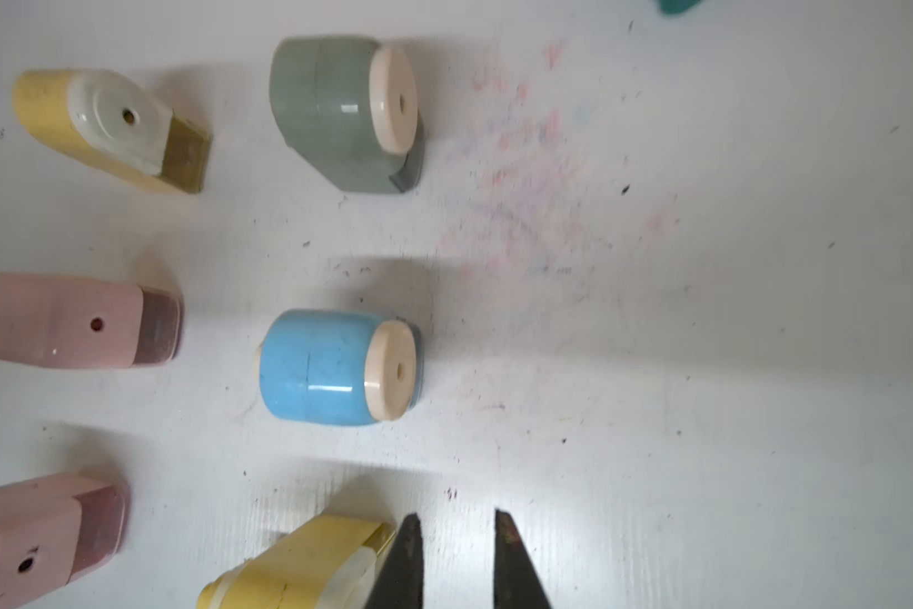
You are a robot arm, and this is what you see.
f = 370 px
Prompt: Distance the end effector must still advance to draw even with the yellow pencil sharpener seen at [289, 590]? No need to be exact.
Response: roughly 0.04 m

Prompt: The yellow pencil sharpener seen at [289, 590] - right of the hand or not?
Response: no

